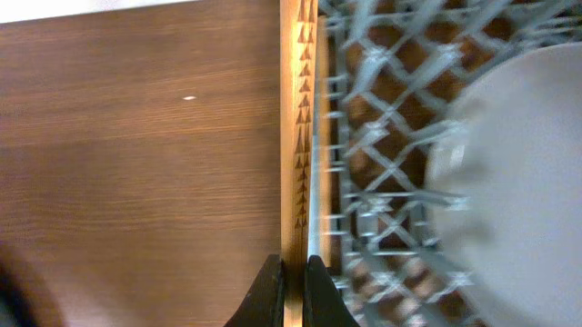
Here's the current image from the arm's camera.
[request] How far from the camera would you say the spot at pixel (x=95, y=182) is? A rough figure will do. Don't use digits.
[reply] Three hundred thirty-four millimetres.
[request] So how far away from us is the spot at pixel (x=209, y=295) in this picture? A rough figure will do. Don't use digits.
[reply] Three hundred sixteen millimetres.
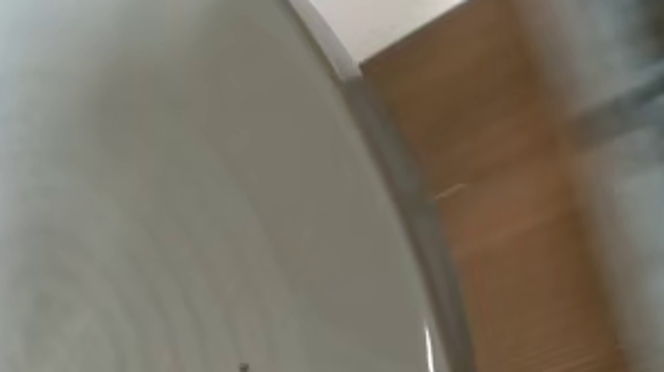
[request] How far from the camera would you say the spot at pixel (x=456, y=267) is? A rough figure will do. Don't use digits.
[reply] Three hundred eighty-five millimetres.
[request] So how far away from us is the spot at pixel (x=465, y=261) in this picture? A rough figure will do. Don't use digits.
[reply] Three hundred eighty-two millimetres.
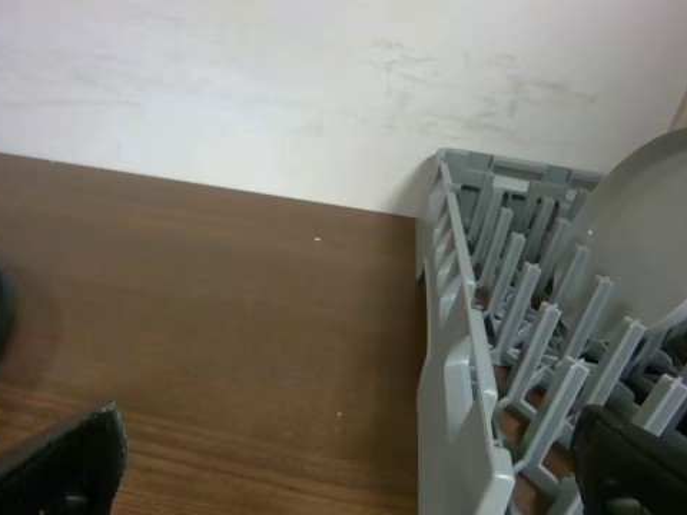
[request] How far from the camera would you say the spot at pixel (x=331, y=489) is? A rough figure will do. Don't use digits.
[reply] Two hundred sixty-seven millimetres.
[request] So how far away from us is the spot at pixel (x=149, y=229) in this picture? A rough figure will do. Don't use digits.
[reply] Four hundred ninety-seven millimetres.
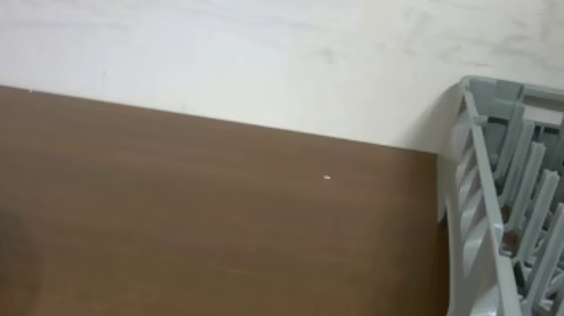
[request] How far from the camera would you say the spot at pixel (x=184, y=270) is? A rough figure will do. Don't use digits.
[reply] Three hundred eighty-six millimetres.
[request] So how far away from us is the spot at pixel (x=531, y=61) in this picture? A rough figure will do. Don't use digits.
[reply] Five hundred thirty millimetres.
